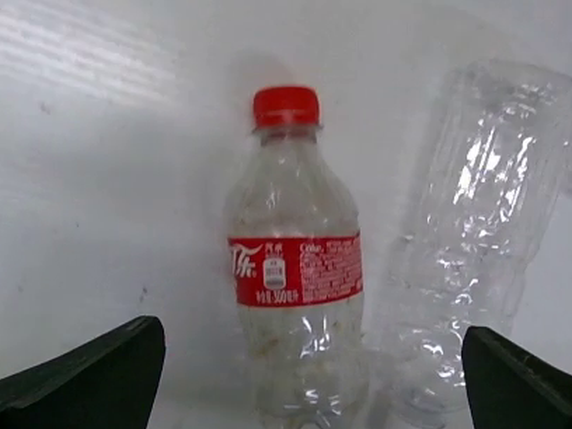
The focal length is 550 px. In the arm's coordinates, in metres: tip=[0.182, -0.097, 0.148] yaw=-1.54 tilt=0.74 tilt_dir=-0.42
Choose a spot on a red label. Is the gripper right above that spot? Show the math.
Red label: pixel (281, 272)
Going straight down, the gripper lands at: (232, 259)
Offset right in the picture: about 0.017 m
Offset up in the picture: about -0.004 m
Picture right, in the arm's axes = (cos(yaw), sin(yaw)) = (cos(-1.54), sin(-1.54)) = (0.031, -1.000)
Picture up, in the arm's axes = (-sin(yaw), cos(yaw)) = (1.000, 0.031)
Move = offset right * picture right + offset up * picture up = 0.017 * (0.031, -1.000) + (-0.004) * (1.000, 0.031) = (-0.003, -0.017) m
Goal = tip + move = (0.182, -0.097) + (-0.003, -0.017) = (0.179, -0.114) m
Length of the move = sqrt((-0.003)^2 + (-0.017)^2) = 0.017 m
Lined up (within 0.02 m)? 0.017 < 0.02, so yes
